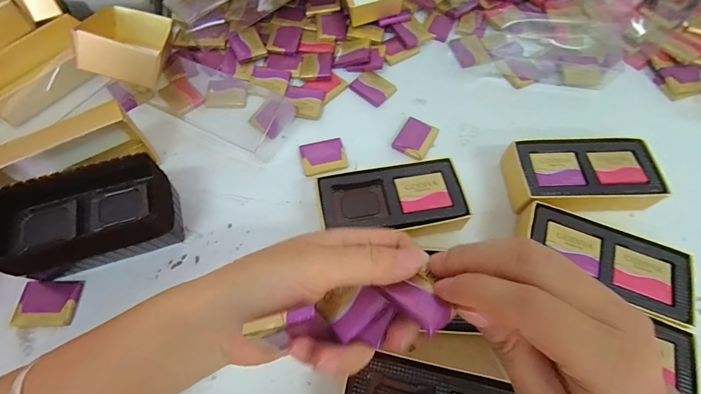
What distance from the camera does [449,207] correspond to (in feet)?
0.90

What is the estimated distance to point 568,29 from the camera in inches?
15.50

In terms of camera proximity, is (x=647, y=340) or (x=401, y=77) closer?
(x=647, y=340)

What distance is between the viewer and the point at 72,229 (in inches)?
9.98

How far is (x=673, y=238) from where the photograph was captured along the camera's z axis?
300 millimetres

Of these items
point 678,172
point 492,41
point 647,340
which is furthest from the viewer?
point 492,41

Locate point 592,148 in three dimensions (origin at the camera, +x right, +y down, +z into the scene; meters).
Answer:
(0.206, -0.041, 0.302)

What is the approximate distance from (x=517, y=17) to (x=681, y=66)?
173 mm

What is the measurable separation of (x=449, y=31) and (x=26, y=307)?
1.520 ft

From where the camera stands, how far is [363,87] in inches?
14.33

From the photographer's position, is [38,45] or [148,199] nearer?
[148,199]

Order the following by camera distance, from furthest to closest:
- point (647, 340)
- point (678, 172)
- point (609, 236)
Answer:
point (678, 172)
point (609, 236)
point (647, 340)

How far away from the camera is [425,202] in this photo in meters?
0.28

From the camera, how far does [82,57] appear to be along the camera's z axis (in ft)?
0.89

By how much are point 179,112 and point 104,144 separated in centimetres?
7.0

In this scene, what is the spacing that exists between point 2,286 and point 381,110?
342 mm

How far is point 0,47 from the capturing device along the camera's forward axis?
0.34 m

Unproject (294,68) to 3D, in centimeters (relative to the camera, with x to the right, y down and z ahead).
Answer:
(-5.8, -13.4, 36.9)

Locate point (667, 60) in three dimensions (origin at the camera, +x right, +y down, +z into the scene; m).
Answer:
(0.335, -0.145, 0.374)

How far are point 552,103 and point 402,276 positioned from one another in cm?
29.9

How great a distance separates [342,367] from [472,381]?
0.10 metres

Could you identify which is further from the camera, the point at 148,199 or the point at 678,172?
the point at 678,172

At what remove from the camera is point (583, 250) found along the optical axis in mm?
261
